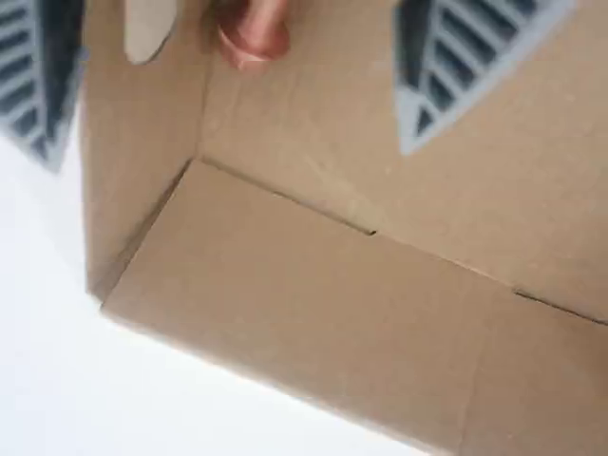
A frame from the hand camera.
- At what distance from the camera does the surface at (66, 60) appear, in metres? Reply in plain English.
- The depth at the surface at (66, 60) is 0.170 meters.
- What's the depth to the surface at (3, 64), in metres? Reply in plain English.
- The distance between the camera and the surface at (3, 64) comes out to 0.162 meters.
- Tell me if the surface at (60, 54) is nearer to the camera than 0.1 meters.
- nope
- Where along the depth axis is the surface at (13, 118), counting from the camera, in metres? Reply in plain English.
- Along the camera's viewing axis, the surface at (13, 118) is 0.177 meters out.
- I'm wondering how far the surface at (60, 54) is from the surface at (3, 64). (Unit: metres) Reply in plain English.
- The distance of the surface at (3, 64) from the surface at (60, 54) is about 0.021 meters.
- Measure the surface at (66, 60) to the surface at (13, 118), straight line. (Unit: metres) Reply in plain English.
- The straight-line distance between the surface at (66, 60) and the surface at (13, 118) is 0.034 meters.
